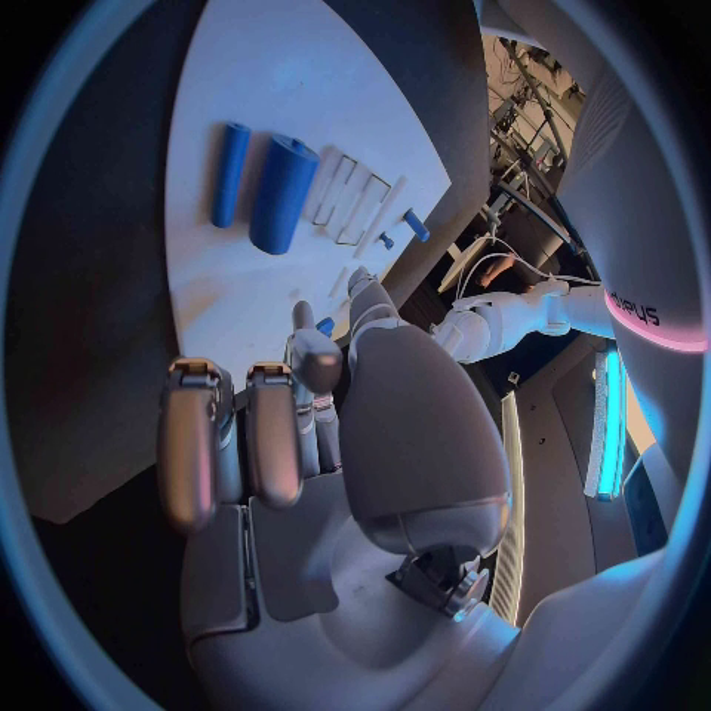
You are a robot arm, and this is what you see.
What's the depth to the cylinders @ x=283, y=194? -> It's about 97 mm away.
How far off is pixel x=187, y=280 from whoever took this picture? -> Roughly 114 mm.
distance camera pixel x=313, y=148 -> I'd estimate 111 mm.
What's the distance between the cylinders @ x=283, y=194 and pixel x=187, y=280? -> I get 89 mm.
